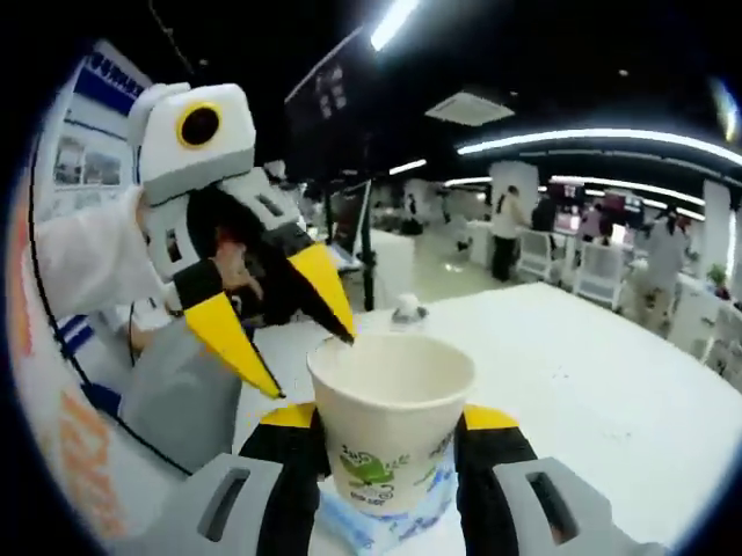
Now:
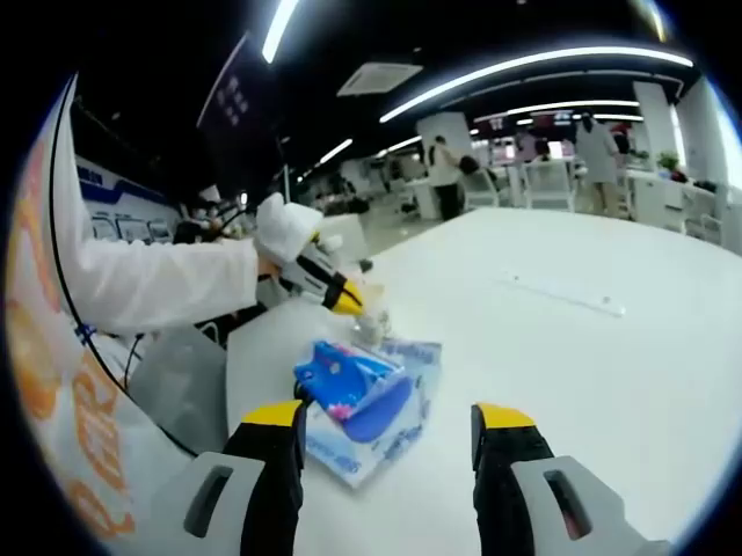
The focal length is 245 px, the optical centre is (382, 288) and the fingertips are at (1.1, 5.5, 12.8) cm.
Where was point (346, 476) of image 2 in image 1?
[359, 551]
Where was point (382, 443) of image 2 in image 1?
[399, 526]
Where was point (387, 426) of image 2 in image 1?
[408, 511]
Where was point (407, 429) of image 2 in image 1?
[425, 518]
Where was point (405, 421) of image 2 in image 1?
[424, 509]
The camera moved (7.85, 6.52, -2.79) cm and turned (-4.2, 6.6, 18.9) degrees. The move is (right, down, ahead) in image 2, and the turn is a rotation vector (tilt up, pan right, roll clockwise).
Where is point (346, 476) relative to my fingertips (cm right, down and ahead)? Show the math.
In image 1: (359, 551)
Lens distortion: too large to triangulate
Estimated depth ≈ 17.7 cm
Right of the camera ≈ -3.4 cm
Down from the camera ≈ 17.6 cm
From the fingertips = (right, down, depth) - fingertips = (-3.4, 17.6, 17.7) - (1.1, 5.5, 12.8) = (-4.5, 12.1, 4.9) cm
Is that point where the fingertips would close? no
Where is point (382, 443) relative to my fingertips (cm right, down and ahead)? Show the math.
In image 1: (399, 526)
Lens distortion: too large to triangulate
Estimated depth ≈ 22.0 cm
Right of the camera ≈ -0.1 cm
Down from the camera ≈ 16.2 cm
From the fingertips = (right, down, depth) - fingertips = (-0.1, 16.2, 22.0) - (1.1, 5.5, 12.8) = (-1.2, 10.7, 9.2) cm
Is that point where the fingertips would close? no
